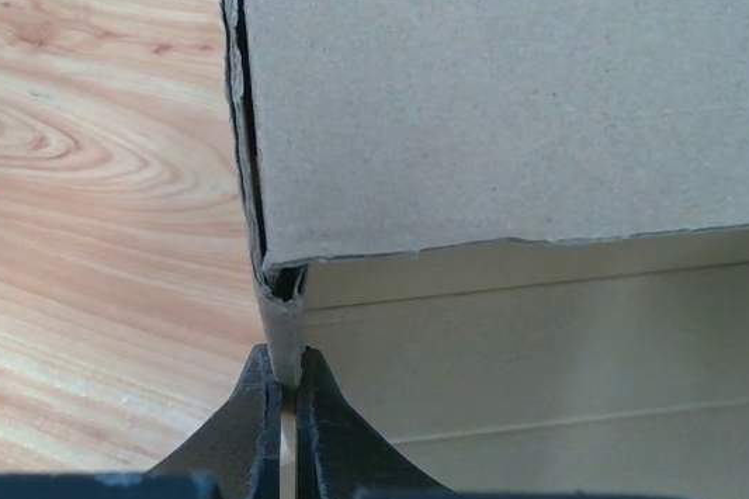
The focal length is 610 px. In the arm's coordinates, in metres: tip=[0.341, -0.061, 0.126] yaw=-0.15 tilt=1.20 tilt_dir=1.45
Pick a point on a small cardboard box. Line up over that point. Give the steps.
Small cardboard box: pixel (559, 130)
Where the gripper would land: (290, 361)
Offset right in the image ~ 0.042 m
Offset up in the image ~ 0.022 m
Image right, in the arm's axes = (cos(yaw), sin(yaw)) = (cos(-0.15), sin(-0.15)) = (0.989, -0.149)
Image up, in the arm's axes = (-sin(yaw), cos(yaw)) = (0.149, 0.989)
Move = offset right * image right + offset up * image up = 0.042 * (0.989, -0.149) + 0.022 * (0.149, 0.989) = (0.045, 0.015) m
New position = tip + move = (0.341, -0.061) + (0.045, 0.015) = (0.386, -0.046) m
Length of the move = sqrt(0.045**2 + 0.015**2) = 0.047 m
Lined up before the move (within 0.02 m)? 0.047 >= 0.02, so no
